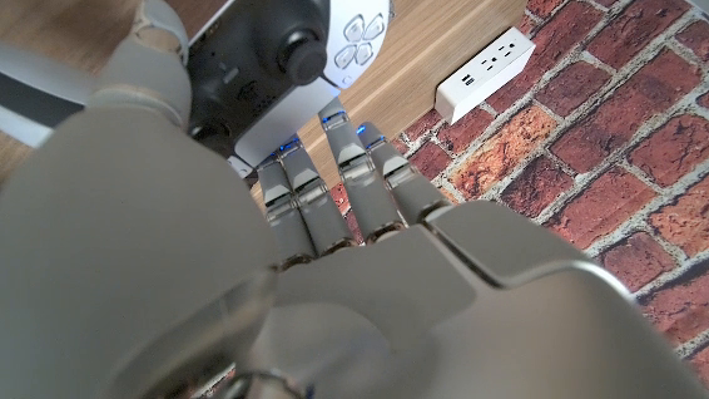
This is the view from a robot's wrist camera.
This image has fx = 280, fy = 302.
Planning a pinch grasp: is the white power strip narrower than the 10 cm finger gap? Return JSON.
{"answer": true}
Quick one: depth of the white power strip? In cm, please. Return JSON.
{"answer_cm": 41.7}
